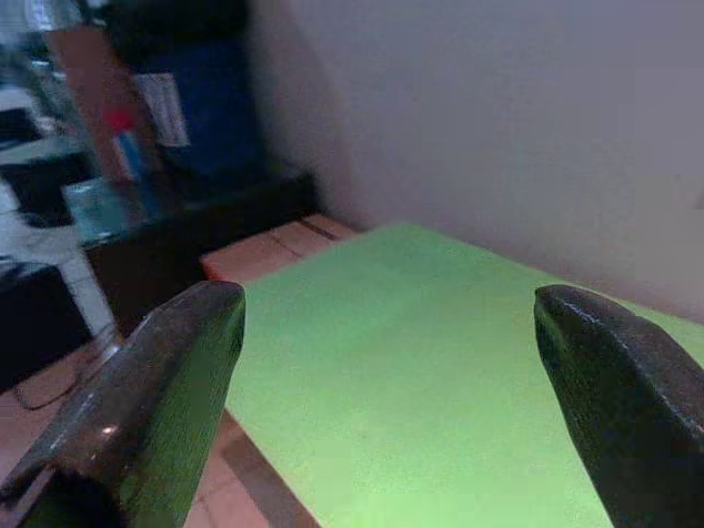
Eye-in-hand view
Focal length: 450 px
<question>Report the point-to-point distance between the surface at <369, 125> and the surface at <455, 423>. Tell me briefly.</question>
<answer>approx 60.8 centimeters</answer>
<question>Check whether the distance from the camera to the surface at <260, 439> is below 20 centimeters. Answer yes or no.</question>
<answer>no</answer>
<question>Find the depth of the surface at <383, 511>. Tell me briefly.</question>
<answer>Depth: 35.4 centimeters.</answer>
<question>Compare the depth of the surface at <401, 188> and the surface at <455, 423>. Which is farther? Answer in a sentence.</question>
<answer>It would be the surface at <401, 188>.</answer>
